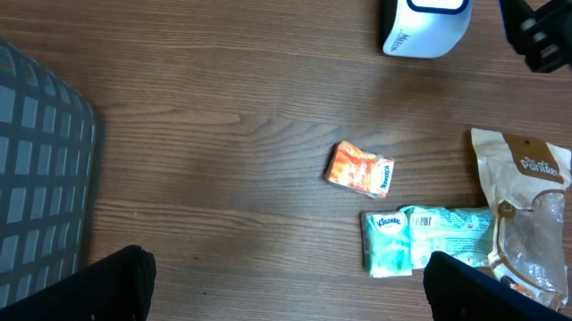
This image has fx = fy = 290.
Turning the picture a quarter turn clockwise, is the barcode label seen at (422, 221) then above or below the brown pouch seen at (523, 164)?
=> Above
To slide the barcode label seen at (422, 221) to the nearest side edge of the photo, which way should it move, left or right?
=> Right
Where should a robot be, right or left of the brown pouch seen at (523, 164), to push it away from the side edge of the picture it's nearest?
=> Right
